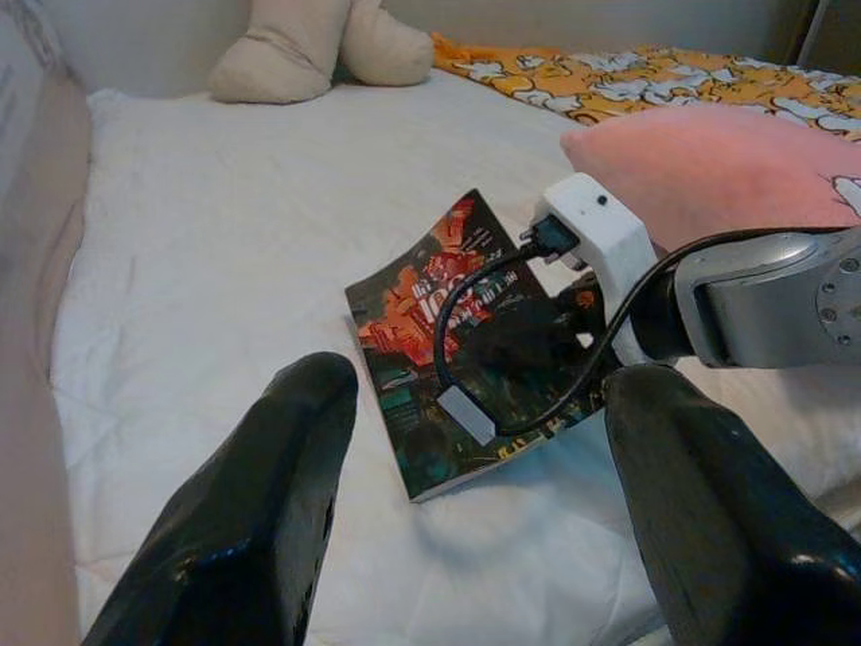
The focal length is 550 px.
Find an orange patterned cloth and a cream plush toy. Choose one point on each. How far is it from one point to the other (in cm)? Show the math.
Orange patterned cloth: at (589, 88), depth ≈ 114.6 cm
Cream plush toy: at (283, 61), depth ≈ 101.3 cm
Offset across the image ≈ 61.4 cm
Depth offset = 114.6 − 101.3 = 13.3 cm
Distance = √(offset across the image² + depth offset²) = √(61.4² + 13.3²) = 62.8 cm
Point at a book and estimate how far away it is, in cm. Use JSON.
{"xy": [396, 303], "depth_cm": 42.8}
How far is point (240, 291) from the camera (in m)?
0.519
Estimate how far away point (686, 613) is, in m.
0.073
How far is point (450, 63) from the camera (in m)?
1.262
